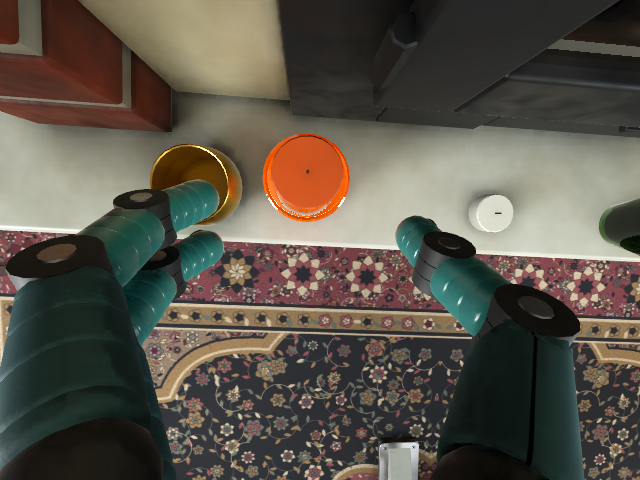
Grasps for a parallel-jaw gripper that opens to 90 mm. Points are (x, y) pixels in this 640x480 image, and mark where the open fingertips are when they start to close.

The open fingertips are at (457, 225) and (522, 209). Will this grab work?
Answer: Yes

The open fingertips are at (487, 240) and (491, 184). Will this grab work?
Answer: Yes

